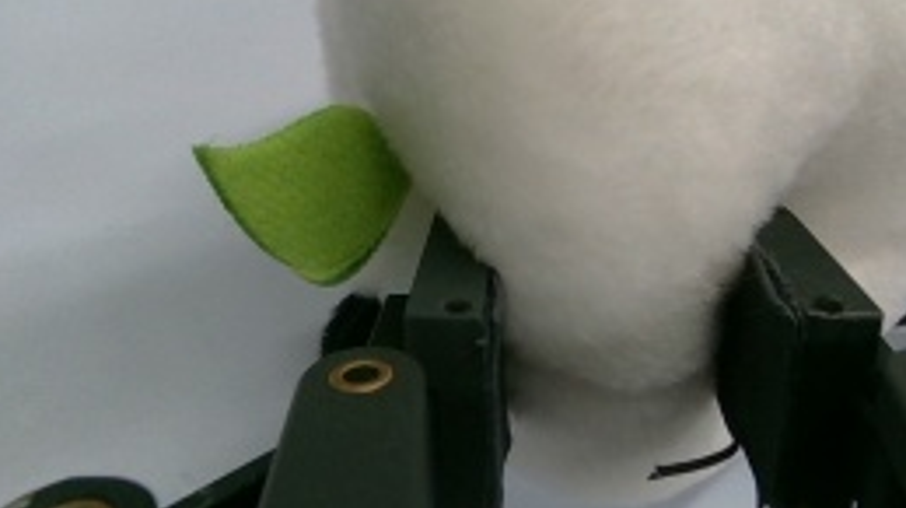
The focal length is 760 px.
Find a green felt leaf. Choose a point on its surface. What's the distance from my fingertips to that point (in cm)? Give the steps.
Where the fingertips would meet: pixel (611, 257), depth ≈ 11.2 cm
Green felt leaf: pixel (309, 190), depth ≈ 9.0 cm
Forward = object depth − fingertip depth = 9.0 − 11.2 = -2.2 cm
Right of the fingertips ≈ -3.8 cm
Down from the fingertips ≈ -0.9 cm
Straight-line distance = √(forward² + right² + down²) = √((-2.2)² + (-3.8)² + (-0.9)²) = 4.5 cm
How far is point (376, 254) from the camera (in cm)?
10.6
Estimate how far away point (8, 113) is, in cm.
14.0
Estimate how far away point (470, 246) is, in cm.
9.1
